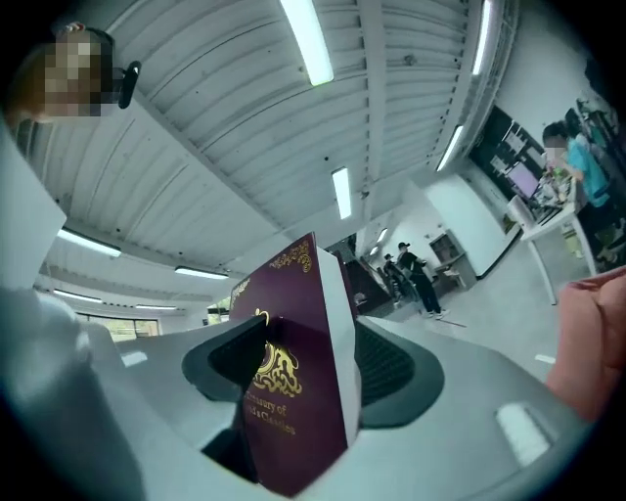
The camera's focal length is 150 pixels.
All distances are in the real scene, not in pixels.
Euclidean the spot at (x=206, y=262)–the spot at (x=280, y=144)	287.8 cm
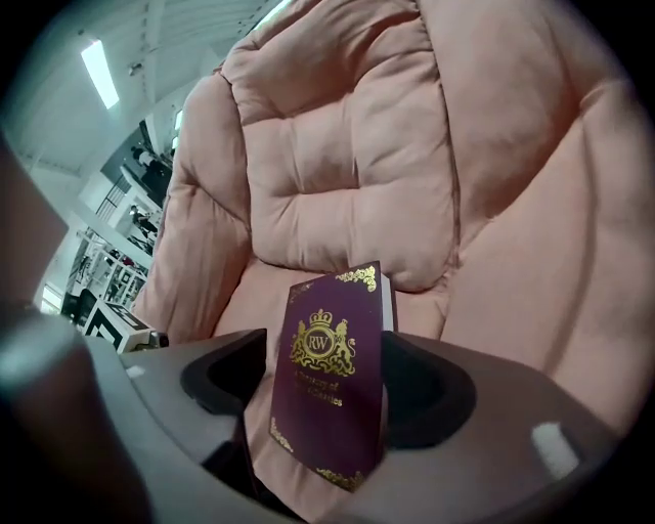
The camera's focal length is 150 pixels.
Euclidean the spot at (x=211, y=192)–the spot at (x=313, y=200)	21.9 cm
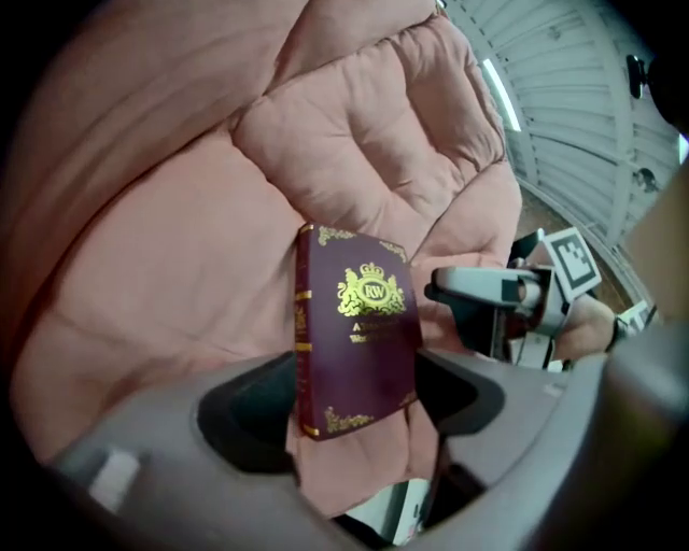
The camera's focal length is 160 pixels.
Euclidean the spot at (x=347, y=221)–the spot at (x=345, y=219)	0.5 cm
